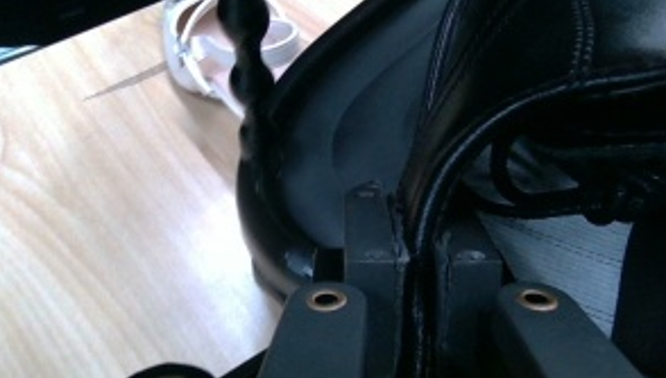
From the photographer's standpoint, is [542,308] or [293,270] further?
[293,270]

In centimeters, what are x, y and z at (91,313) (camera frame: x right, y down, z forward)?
(-13.2, 6.9, 27.7)

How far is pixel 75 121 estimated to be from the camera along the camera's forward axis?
0.356 meters

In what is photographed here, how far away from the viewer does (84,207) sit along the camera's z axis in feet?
1.037

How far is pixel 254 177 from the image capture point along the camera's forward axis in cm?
20.2

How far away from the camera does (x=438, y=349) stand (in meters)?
0.081

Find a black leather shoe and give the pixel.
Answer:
(608,62)

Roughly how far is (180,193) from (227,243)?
50 mm

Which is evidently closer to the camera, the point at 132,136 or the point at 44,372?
the point at 44,372

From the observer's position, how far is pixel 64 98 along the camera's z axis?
0.369 m

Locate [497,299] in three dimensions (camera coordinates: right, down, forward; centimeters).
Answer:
(2.5, 1.7, 7.2)

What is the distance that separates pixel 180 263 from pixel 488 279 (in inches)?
9.77

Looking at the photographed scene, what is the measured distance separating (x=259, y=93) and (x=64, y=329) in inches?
7.29

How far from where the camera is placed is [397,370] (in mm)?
82

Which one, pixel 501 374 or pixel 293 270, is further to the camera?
pixel 293 270

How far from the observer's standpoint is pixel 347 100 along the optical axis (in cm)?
21.3

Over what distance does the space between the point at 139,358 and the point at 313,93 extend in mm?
169

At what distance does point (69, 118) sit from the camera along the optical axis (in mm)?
358
